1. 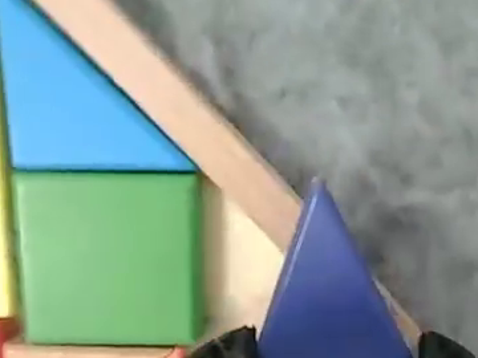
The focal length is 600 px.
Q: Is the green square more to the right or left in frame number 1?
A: Left
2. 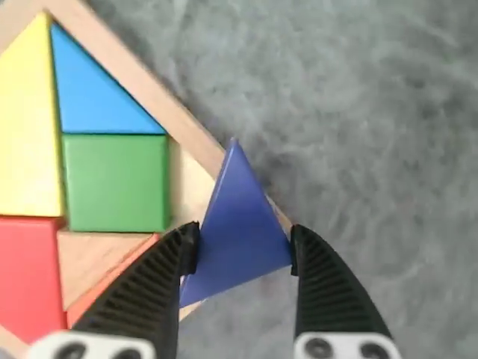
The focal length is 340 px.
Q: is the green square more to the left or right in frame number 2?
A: Left
